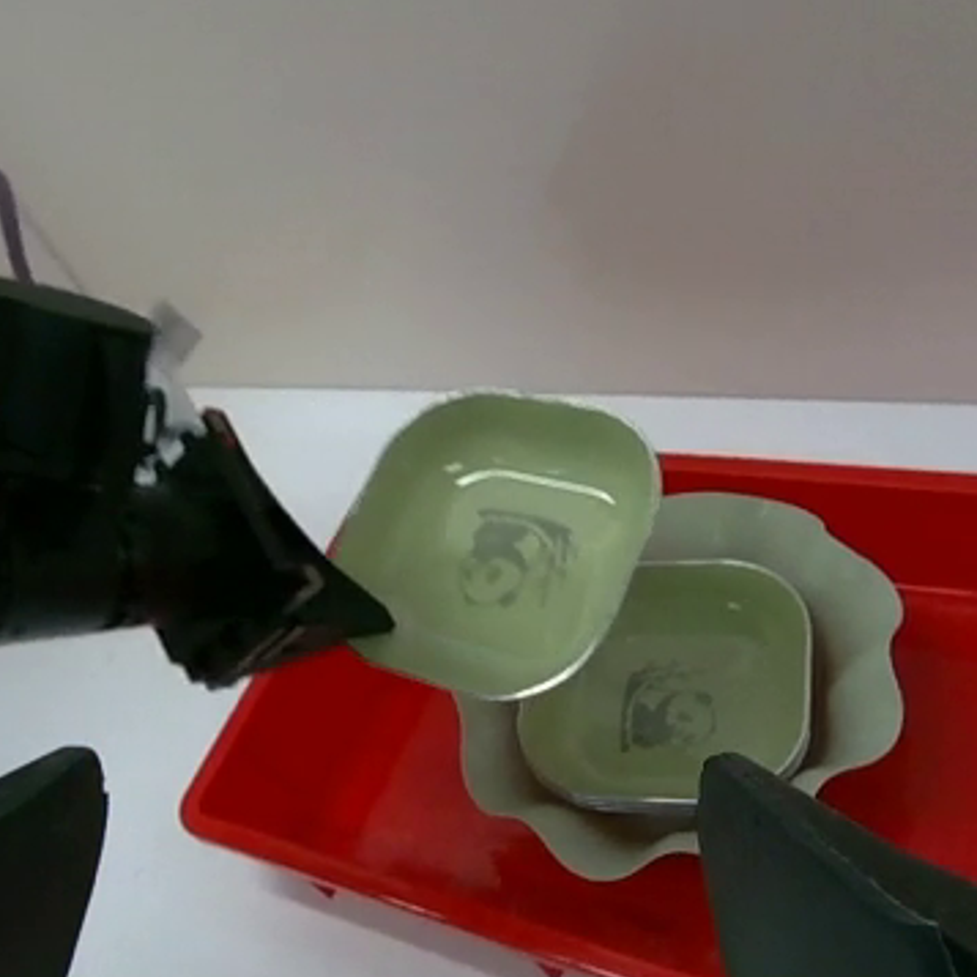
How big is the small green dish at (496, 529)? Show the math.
Physical span ≈ 14.0 cm
Opposite edges: (441, 684), (541, 400)
Span in the image = √((541 − 441)² + (684 − 400)²) = 301 px
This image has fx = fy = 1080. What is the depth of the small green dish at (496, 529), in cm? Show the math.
Depth = focal length × physical span / span in the image = 1080 × 14.0 / 301 = 50.2 cm
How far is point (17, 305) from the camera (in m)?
0.317
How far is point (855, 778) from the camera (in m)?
0.533
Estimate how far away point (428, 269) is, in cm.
73.6
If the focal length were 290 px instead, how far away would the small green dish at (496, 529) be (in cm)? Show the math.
Depth = focal length × physical span / span in the image = 290 × 14.0 / 301 = 13.5 cm
